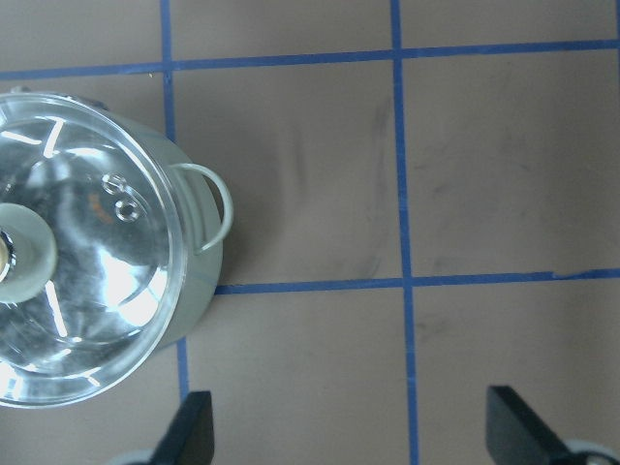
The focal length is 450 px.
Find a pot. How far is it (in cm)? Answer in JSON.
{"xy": [112, 230], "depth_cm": 38.8}
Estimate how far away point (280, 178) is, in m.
0.473
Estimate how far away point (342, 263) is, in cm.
47.5
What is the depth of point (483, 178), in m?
0.469
